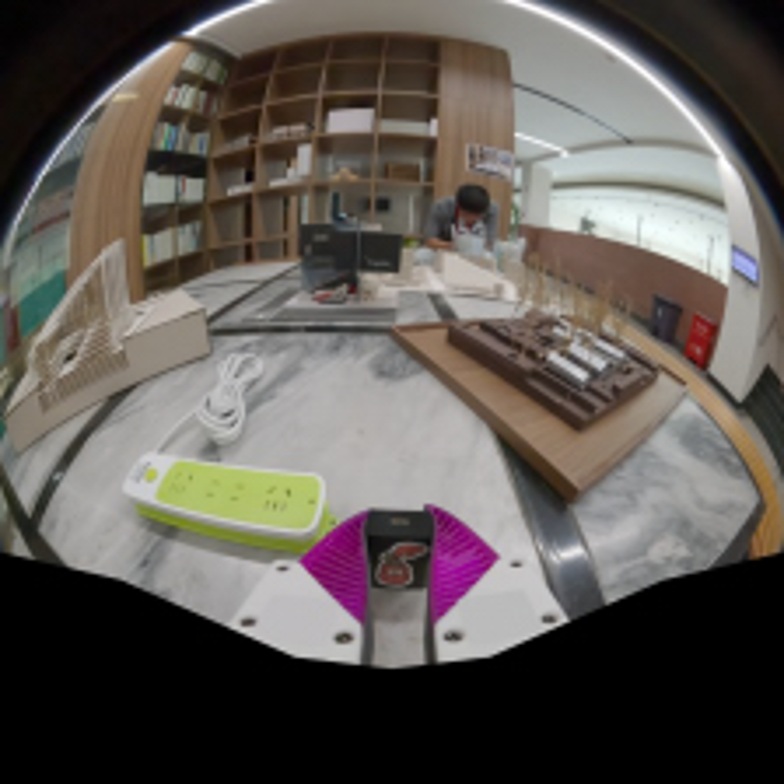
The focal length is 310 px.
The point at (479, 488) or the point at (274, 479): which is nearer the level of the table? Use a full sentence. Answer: The one that's lower is the point at (479, 488).
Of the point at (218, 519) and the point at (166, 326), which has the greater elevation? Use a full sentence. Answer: The one that's higher is the point at (166, 326).
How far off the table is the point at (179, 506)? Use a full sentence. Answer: The point at (179, 506) is 0.031 m above the table.
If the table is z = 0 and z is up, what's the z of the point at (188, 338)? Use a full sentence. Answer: The point at (188, 338) is 0.046 m above the table.
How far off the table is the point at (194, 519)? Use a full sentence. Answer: Relative to the table, the height of the point at (194, 519) is 0.025 m.
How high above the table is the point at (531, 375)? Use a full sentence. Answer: Measured up from the table, the point at (531, 375) is at 0.028 m.
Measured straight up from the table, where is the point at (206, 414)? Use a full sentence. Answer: Relative to the table, the height of the point at (206, 414) is 0.037 m.
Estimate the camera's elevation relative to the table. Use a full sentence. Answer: The camera is 0.211 m above the table.
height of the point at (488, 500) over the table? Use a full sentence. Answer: Relative to the table, the height of the point at (488, 500) is 0.000 m.
